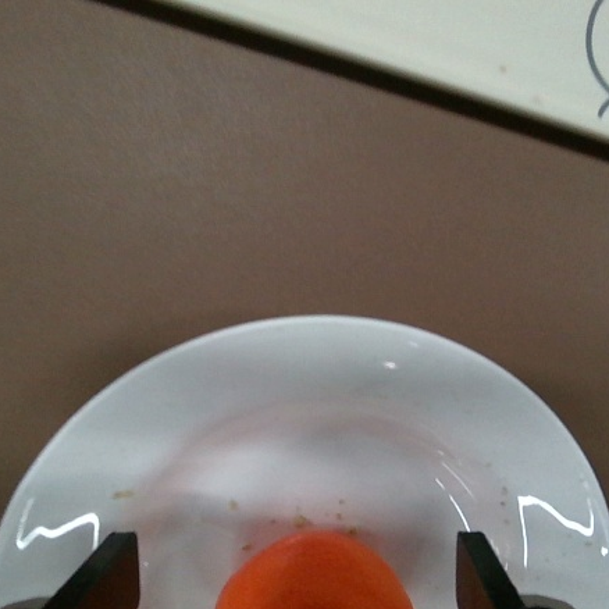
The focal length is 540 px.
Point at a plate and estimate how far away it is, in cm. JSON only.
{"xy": [373, 430], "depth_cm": 20.8}
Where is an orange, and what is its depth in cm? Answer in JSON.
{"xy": [317, 601], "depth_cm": 15.8}
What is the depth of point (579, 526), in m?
0.20
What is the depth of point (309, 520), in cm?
21.7
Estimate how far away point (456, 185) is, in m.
0.20
